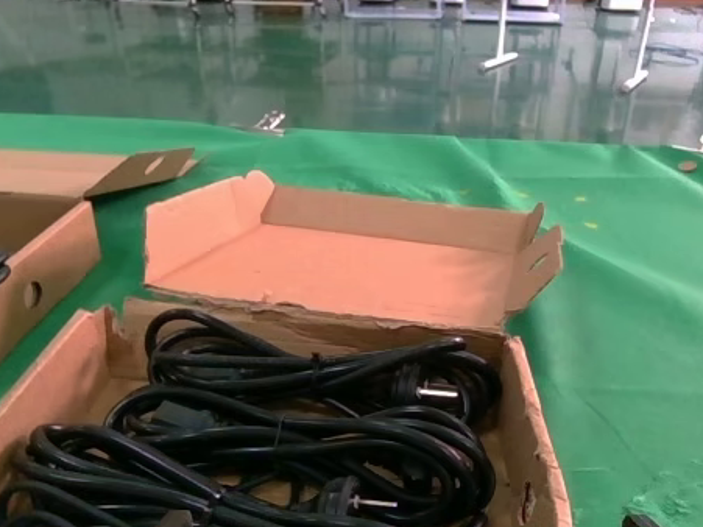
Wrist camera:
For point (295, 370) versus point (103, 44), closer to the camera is point (295, 370).
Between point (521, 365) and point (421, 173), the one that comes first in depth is point (521, 365).
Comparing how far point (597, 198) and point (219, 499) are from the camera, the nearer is point (219, 499).
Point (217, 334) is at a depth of 13.7 inches.
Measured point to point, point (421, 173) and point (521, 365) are 13.5 inches apart.
